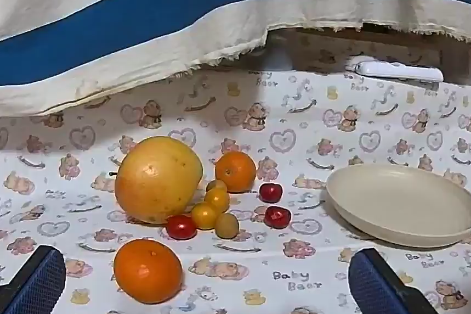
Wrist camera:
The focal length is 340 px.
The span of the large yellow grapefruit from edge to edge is three inches.
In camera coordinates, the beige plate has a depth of fourteen inches.
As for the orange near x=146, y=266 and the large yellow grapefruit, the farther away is the large yellow grapefruit.
